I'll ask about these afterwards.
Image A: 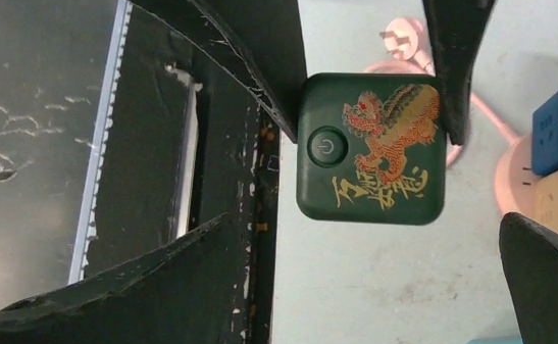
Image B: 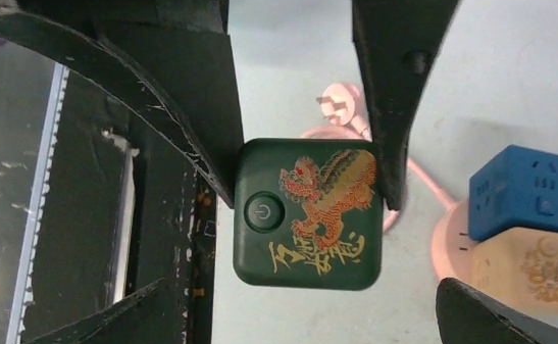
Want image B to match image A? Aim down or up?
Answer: Down.
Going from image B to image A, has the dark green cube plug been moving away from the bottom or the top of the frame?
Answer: The bottom.
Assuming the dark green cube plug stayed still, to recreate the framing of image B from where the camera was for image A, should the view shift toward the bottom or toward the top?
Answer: Toward the top.
